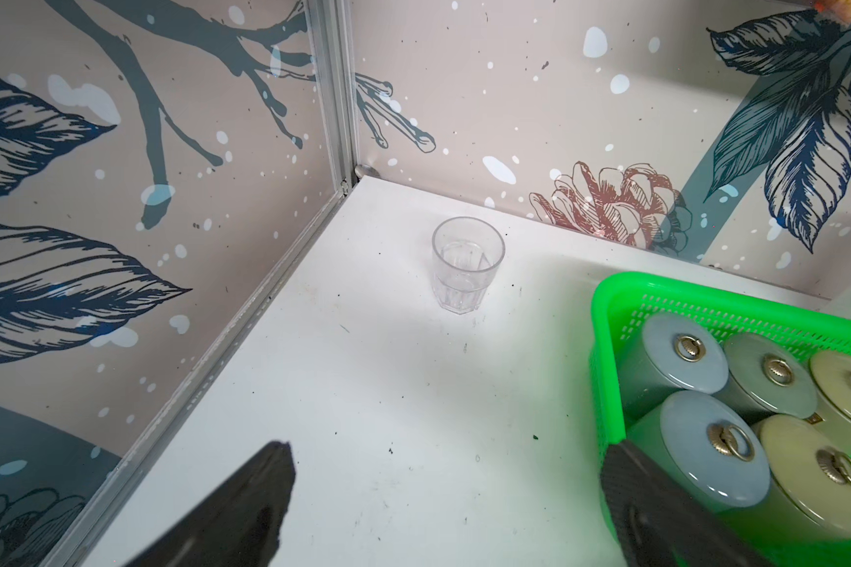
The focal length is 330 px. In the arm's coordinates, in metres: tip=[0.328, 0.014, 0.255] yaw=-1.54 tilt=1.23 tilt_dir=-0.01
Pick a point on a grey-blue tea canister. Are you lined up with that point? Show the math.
Grey-blue tea canister: at (693, 435)
Spot straight below the gripper: (413, 546)
Gap right in the image: about 0.198 m
Gap up in the image: about 0.054 m
Image right, in the arm's axes = (cos(yaw), sin(yaw)) = (cos(-1.54), sin(-1.54)) = (0.031, -1.000)
Image up, in the arm's axes = (-sin(yaw), cos(yaw)) = (1.000, 0.031)
Move = gap right * image right + gap up * image up = 0.198 * (0.031, -1.000) + 0.054 * (1.000, 0.031) = (0.060, -0.196) m
Target = tip + move = (0.328, 0.014) + (0.060, -0.196) = (0.388, -0.182) m
Length of the move = sqrt(0.060^2 + (-0.196)^2) = 0.205 m
Lined up (within 0.02 m)? 0.205 >= 0.02, so no
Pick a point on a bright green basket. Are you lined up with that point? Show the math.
Bright green basket: at (630, 295)
Spot straight below the gripper: (413, 546)
Gap right in the image: about 0.216 m
Gap up in the image: about 0.195 m
Image right, in the arm's axes = (cos(yaw), sin(yaw)) = (cos(-1.54), sin(-1.54)) = (0.031, -1.000)
Image up, in the arm's axes = (-sin(yaw), cos(yaw)) = (1.000, 0.031)
Move = gap right * image right + gap up * image up = 0.216 * (0.031, -1.000) + 0.195 * (1.000, 0.031) = (0.202, -0.210) m
Target = tip + move = (0.328, 0.014) + (0.202, -0.210) = (0.530, -0.196) m
Length of the move = sqrt(0.202^2 + (-0.210)^2) = 0.291 m
Lined up (within 0.02 m)? 0.291 >= 0.02, so no
